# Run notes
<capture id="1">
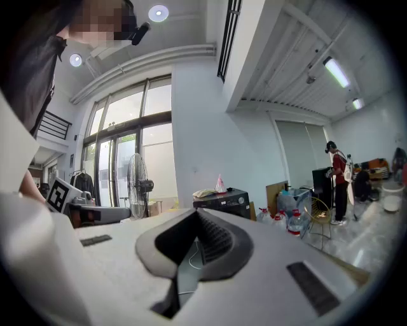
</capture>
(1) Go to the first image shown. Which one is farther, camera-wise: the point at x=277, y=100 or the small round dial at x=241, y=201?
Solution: the point at x=277, y=100
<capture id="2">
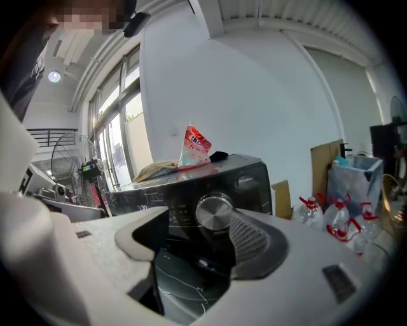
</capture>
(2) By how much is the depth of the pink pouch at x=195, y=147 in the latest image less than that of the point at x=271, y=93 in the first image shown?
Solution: 1.10 m
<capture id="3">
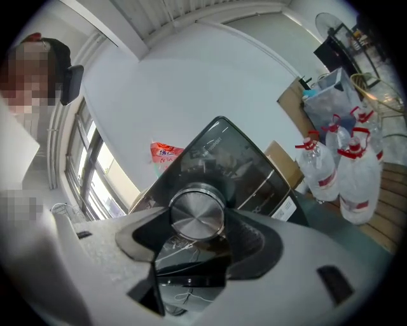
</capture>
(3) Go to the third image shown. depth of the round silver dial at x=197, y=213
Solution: 0.09 m
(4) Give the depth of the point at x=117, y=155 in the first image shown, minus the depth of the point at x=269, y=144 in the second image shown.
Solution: 1.31 m
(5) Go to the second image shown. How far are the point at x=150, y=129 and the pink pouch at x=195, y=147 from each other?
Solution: 0.92 m
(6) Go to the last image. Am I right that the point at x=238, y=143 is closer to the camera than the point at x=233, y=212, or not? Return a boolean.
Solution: false
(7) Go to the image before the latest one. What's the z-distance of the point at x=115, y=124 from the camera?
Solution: 1.74 m
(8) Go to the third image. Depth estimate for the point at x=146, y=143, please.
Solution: 0.91 m
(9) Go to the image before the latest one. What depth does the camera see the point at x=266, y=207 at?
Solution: 0.14 m
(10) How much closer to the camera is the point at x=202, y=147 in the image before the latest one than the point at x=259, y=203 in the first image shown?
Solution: 1.14 m
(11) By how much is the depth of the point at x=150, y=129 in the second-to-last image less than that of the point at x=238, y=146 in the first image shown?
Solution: 0.71 m
